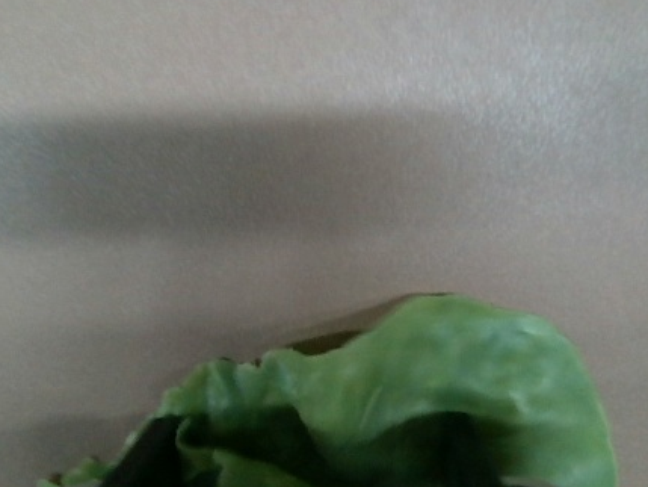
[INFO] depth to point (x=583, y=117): 0.133 m
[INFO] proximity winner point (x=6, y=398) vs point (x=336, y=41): Point (x=336, y=41)
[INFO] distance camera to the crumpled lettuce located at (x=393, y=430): 0.127 m
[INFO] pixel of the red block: Red block not visible
